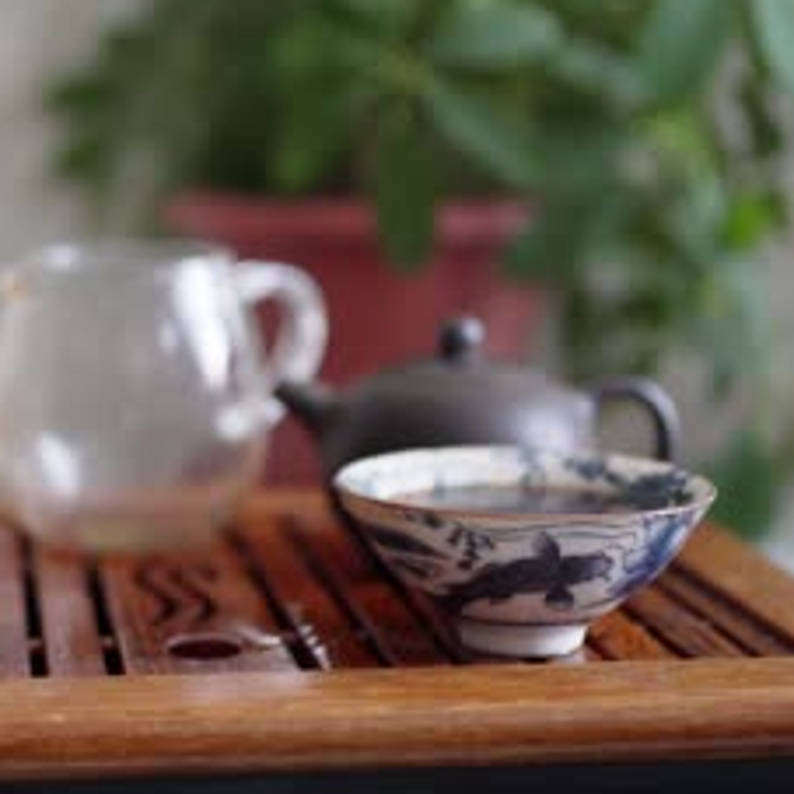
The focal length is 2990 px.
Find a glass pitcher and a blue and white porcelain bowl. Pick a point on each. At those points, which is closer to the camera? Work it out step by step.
Glass pitcher: at (138, 386), depth ≈ 90.2 cm
Blue and white porcelain bowl: at (522, 536), depth ≈ 75.4 cm
Compare the depths: 75.4 < 90.2
Answer: blue and white porcelain bowl
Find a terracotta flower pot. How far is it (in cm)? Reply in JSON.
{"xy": [372, 285], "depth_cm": 116.4}
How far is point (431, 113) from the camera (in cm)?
110.0
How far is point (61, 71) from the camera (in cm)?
127.4
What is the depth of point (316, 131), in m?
1.113
